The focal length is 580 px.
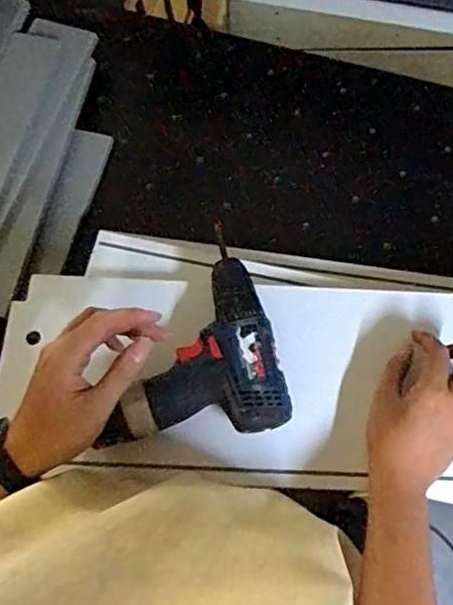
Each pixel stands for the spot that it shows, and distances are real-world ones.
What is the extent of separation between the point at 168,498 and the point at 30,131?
46.1 centimetres

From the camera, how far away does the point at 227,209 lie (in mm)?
702

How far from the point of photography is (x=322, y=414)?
571 mm

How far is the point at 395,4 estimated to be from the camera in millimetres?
571

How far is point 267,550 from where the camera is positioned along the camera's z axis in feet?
1.54

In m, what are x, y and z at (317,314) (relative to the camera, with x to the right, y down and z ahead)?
(0.093, 0.011, 0.584)

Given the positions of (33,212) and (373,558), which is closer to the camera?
(373,558)

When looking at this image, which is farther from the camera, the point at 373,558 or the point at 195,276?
the point at 195,276

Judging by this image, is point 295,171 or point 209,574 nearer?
point 209,574

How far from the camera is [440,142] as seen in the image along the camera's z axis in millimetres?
698

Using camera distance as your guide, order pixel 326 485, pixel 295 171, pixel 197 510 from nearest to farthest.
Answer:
pixel 197 510 < pixel 326 485 < pixel 295 171

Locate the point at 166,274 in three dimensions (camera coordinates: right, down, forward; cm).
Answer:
(-6.3, -3.2, 63.5)

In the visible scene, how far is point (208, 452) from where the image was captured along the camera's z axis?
1.885 feet

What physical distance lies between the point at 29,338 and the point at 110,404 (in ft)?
0.56

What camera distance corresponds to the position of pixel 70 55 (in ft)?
2.37

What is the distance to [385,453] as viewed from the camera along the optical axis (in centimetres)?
51.3

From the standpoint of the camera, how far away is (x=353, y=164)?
27.52 inches

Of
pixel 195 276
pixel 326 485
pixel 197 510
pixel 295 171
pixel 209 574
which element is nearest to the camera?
pixel 209 574

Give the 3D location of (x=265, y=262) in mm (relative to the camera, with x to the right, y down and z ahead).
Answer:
(45, -46, 649)

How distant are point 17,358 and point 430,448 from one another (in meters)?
0.41

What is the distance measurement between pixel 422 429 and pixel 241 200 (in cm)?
34.7

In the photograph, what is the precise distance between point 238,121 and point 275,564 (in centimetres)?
51.8

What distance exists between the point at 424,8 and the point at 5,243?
1.710 feet
